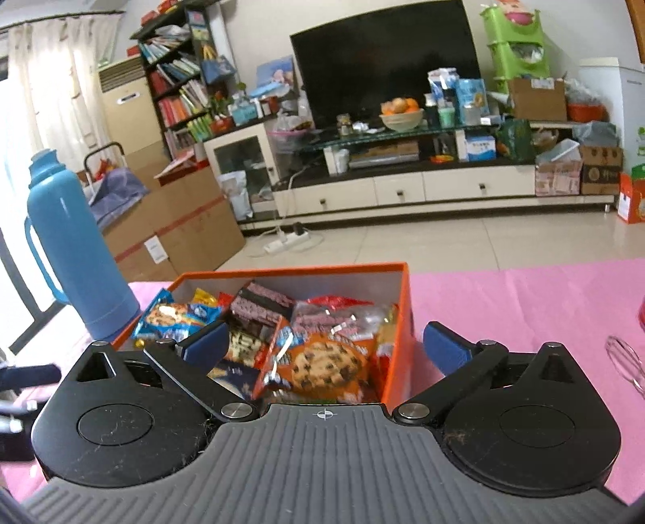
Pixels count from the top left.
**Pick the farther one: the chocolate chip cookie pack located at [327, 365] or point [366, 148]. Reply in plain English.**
Point [366, 148] is the more distant one.

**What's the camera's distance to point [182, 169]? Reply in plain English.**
It's 1.68 meters away.

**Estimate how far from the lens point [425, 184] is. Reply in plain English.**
Point [425, 184] sits about 1.36 meters away.

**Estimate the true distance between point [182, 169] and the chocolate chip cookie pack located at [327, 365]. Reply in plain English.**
Looks like 1.86 meters.

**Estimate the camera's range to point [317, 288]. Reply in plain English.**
0.30 meters, roughly.

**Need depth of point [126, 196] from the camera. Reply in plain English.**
Somewhere near 1.40 meters.

